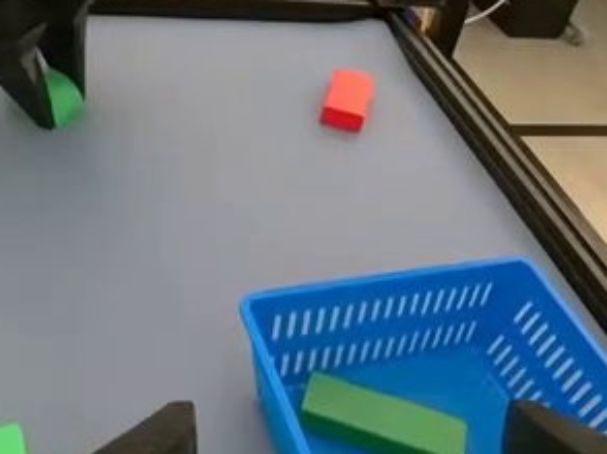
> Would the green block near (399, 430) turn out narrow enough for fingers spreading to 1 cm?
No.
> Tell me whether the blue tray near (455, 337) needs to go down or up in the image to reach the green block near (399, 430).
down
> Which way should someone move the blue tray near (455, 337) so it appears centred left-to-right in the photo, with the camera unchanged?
left
